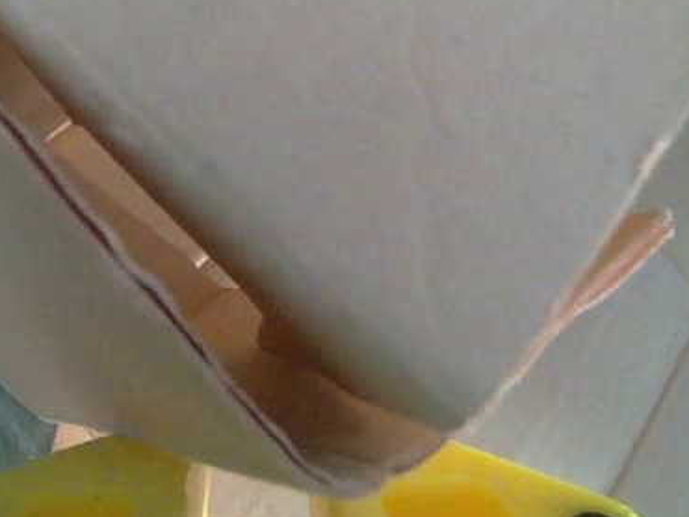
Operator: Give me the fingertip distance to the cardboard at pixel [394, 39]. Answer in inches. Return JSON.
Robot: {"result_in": 2.4}
